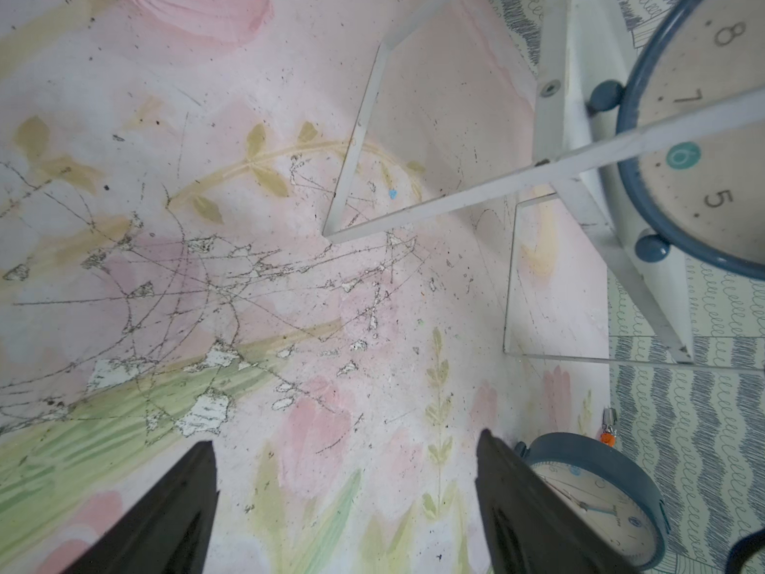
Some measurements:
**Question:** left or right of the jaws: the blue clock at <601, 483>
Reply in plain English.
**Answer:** From what I can see, right.

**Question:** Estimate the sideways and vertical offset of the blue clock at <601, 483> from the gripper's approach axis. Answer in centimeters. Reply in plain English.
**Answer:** You'd move 24.0 centimeters to the right and 21.9 centimeters down.

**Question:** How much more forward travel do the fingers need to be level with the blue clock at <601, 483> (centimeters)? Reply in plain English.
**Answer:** About 13.1 centimeters.

